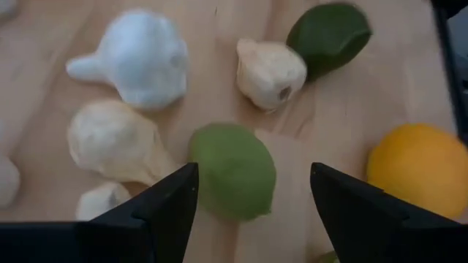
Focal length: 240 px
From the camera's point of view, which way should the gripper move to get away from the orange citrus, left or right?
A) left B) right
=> A
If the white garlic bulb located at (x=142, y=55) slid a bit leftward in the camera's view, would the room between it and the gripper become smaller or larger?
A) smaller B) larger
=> B
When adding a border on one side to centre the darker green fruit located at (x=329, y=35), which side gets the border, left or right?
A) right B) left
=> A
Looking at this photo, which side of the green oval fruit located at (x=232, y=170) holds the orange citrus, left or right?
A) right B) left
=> A
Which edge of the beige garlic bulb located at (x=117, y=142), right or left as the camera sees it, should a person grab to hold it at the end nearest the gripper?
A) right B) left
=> A
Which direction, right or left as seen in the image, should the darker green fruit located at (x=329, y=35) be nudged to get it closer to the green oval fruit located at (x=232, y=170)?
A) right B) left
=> B
